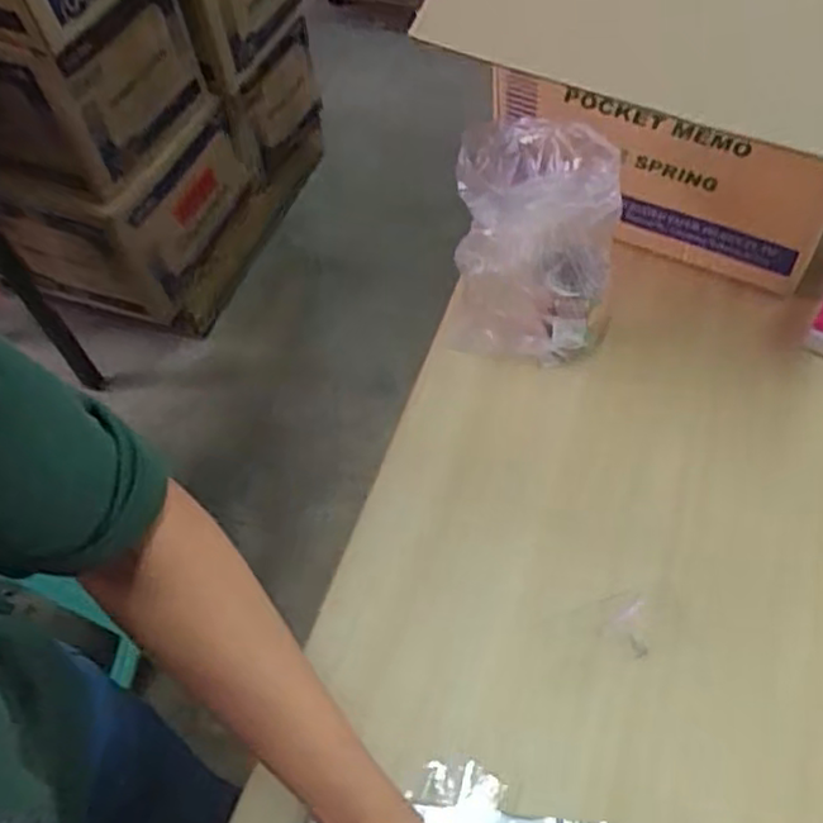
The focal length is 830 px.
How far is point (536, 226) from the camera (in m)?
0.63
